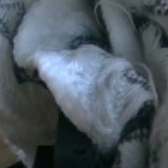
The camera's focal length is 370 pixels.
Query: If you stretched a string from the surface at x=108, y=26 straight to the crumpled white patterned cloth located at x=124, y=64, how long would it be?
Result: Best guess: 1.3 centimetres.
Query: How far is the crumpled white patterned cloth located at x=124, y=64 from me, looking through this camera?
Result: That's 8.6 centimetres.
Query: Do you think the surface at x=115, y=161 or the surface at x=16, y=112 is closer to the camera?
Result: Pretty sure it's the surface at x=115, y=161.
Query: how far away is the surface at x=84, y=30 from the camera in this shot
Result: Its depth is about 9.9 centimetres.
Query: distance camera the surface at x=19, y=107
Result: The camera is 10.0 centimetres from the surface at x=19, y=107.
